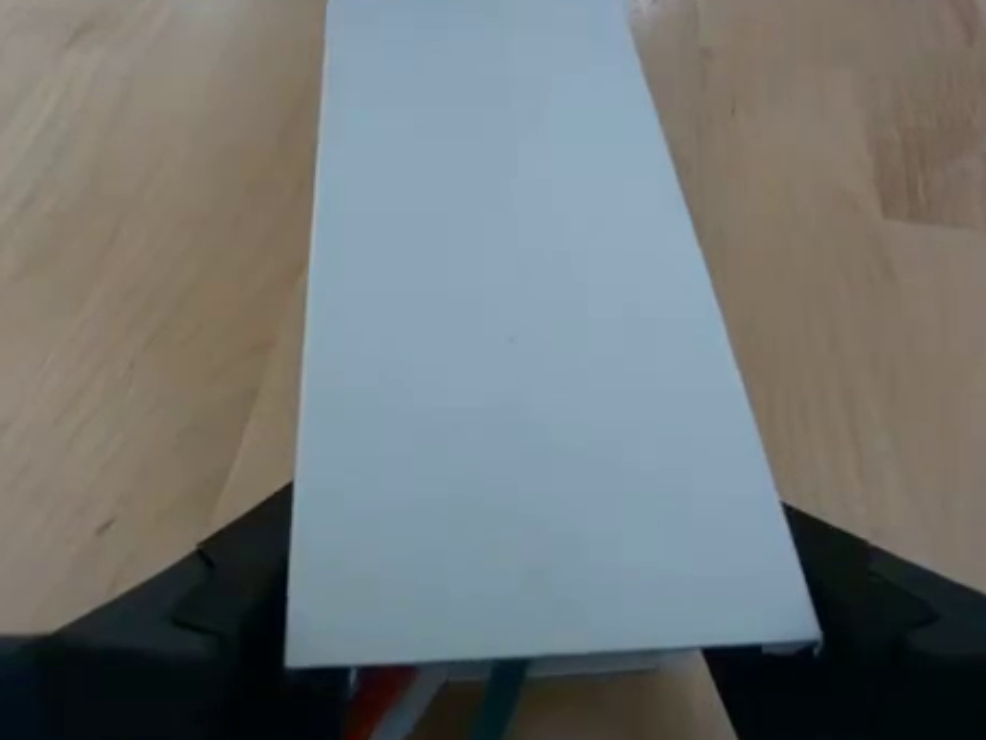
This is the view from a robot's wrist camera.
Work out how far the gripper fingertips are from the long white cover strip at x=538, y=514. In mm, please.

I estimate 35 mm.

